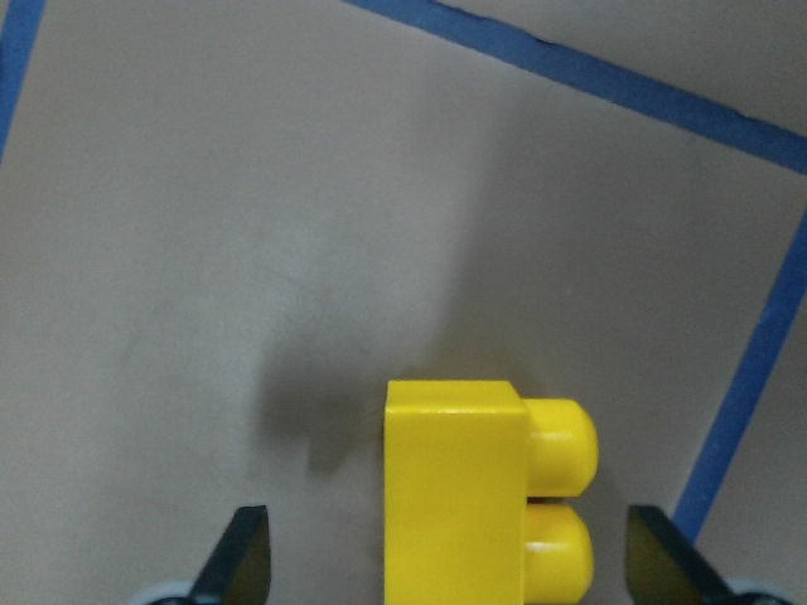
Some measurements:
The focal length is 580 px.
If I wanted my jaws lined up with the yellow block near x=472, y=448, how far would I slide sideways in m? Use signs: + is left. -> -0.004
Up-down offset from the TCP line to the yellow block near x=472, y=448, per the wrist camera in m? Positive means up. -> +0.021
